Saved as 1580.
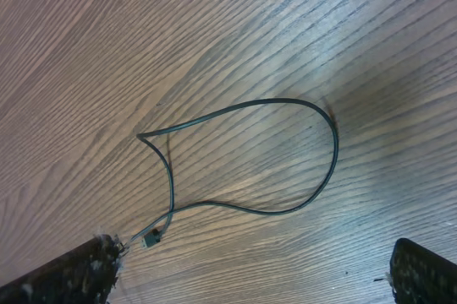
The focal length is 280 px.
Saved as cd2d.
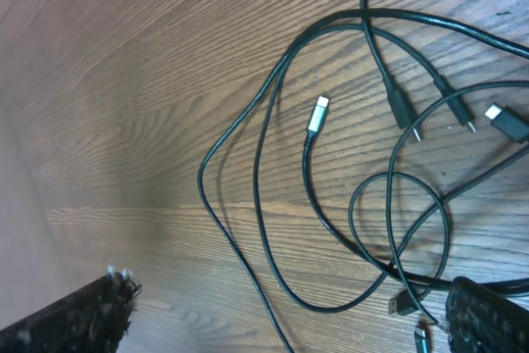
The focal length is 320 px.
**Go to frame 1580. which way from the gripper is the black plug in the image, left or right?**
left

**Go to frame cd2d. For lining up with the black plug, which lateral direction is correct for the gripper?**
right

